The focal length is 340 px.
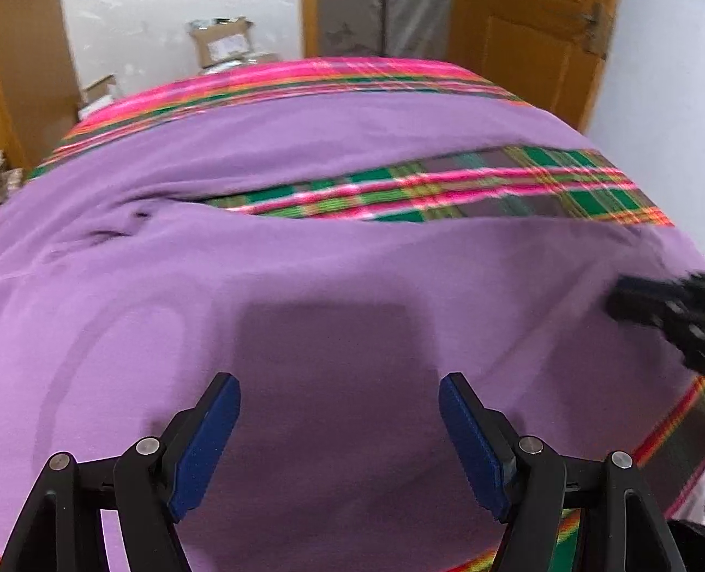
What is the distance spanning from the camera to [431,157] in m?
0.271

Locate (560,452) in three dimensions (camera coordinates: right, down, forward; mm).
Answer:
(89, 71, 111)

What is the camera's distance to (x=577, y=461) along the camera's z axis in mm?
64

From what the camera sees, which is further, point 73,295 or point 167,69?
point 167,69

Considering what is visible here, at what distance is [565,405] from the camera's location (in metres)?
0.124

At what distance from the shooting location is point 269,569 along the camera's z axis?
0.276ft

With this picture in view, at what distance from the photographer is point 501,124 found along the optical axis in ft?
1.067

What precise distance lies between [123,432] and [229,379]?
0.232ft

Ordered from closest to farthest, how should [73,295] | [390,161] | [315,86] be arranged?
[73,295] < [390,161] < [315,86]

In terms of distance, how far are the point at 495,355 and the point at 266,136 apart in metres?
0.252

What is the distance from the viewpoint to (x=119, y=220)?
183 millimetres

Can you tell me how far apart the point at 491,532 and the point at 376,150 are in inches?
10.29

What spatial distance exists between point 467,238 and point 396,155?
0.362 feet

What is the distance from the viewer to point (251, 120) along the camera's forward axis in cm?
29.4

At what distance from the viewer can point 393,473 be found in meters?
0.109

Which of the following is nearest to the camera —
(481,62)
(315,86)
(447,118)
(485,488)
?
(485,488)

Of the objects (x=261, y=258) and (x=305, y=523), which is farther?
(x=261, y=258)

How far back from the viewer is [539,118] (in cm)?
37.8

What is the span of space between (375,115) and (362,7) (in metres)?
1.526

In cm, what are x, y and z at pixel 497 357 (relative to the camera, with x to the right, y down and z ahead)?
(6.6, 3.3, 14.1)

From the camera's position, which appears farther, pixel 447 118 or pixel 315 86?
pixel 315 86

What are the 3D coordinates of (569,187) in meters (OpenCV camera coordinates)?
(0.209, -0.095, 0.265)

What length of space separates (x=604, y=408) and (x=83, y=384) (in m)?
0.257
